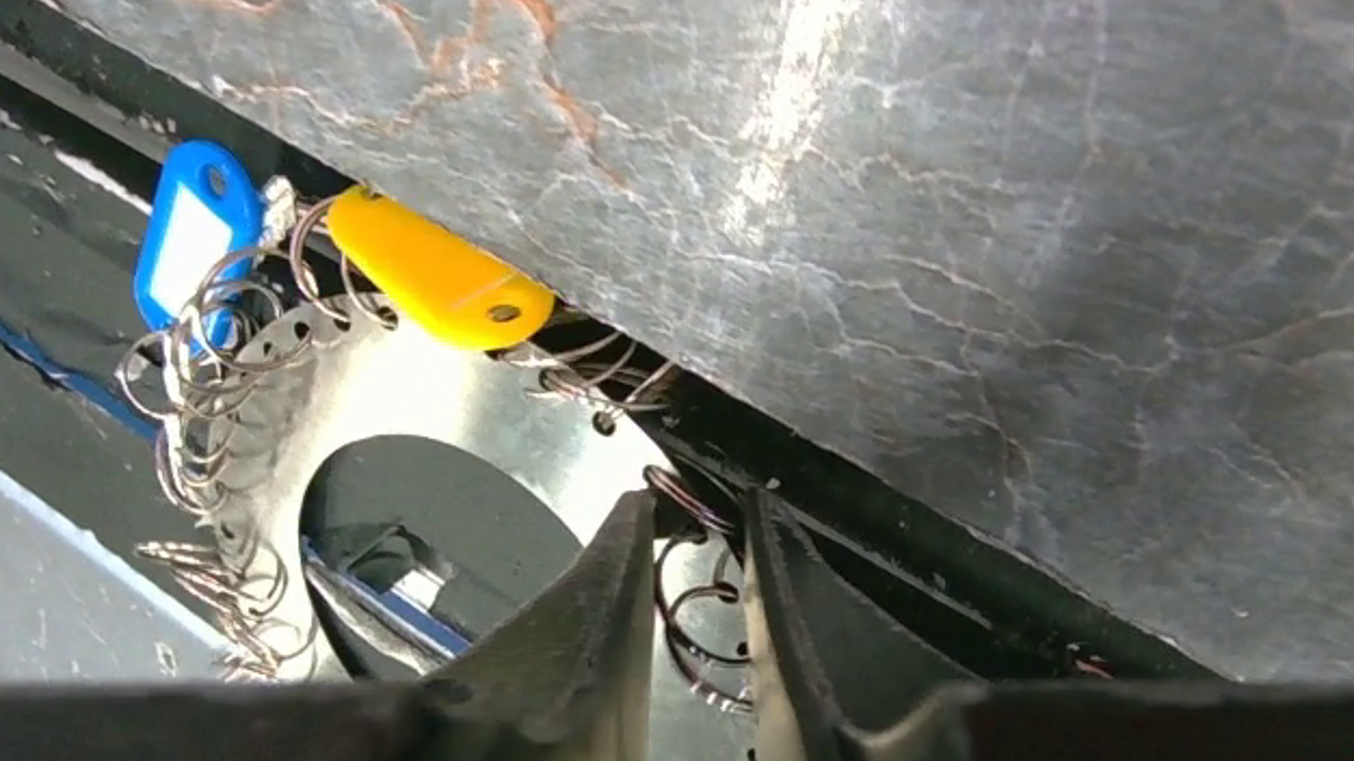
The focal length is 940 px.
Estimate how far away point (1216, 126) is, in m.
0.10
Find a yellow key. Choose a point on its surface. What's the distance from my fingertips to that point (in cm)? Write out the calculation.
Where the fingertips would meet: pixel (701, 515), depth ≈ 14.9 cm
Yellow key: pixel (479, 305), depth ≈ 14.8 cm
Ahead = object depth − fingertip depth = 14.8 − 14.9 = -0.1 cm
Right of the fingertips ≈ -3.5 cm
Down from the fingertips ≈ -3.3 cm
Straight-line distance = √(ahead² + right² + down²) = √((-0.1)² + (-3.5)² + (-3.3)²) = 4.8 cm
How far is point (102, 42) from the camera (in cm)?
17.4
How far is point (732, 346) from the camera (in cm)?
13.5
